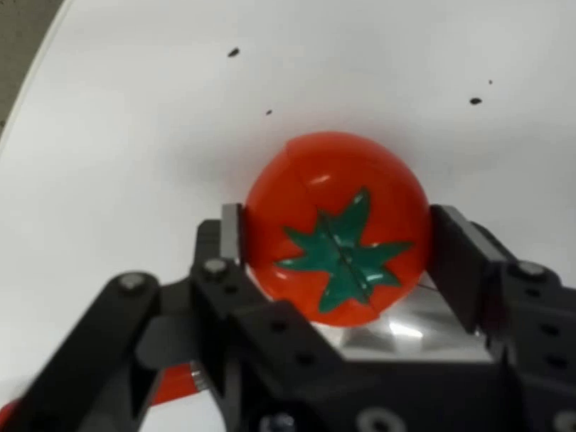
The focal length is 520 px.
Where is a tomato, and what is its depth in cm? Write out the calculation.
Pixel: (333, 168)
Endpoints: (257, 179), (419, 277)
Span in pixels = √((419 − 257)² + (277 − 179)²) = 189 px
Actual span ≈ 5.6 cm
Depth = focal length × actual span ÷ span in pixels = 520 × 5.6 ÷ 189 = 15.4 cm
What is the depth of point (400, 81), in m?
0.17
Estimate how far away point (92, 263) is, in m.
0.20
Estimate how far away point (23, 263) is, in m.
0.20
